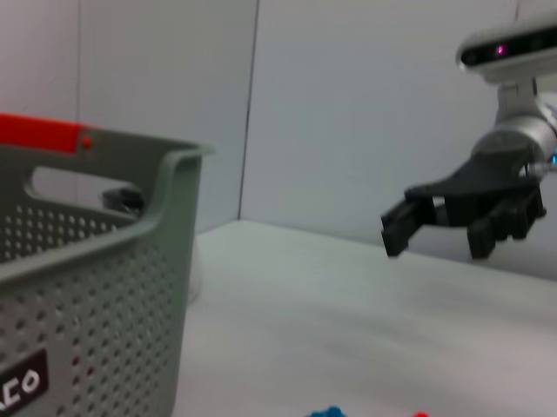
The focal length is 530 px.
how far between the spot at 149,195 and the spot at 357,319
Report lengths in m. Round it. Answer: About 0.30 metres, straight-line.
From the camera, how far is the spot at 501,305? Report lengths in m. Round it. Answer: 0.65 metres from the camera.
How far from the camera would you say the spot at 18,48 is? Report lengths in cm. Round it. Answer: Roughly 49 centimetres.
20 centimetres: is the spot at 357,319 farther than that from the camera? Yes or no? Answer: yes
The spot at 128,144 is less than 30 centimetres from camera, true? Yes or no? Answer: no
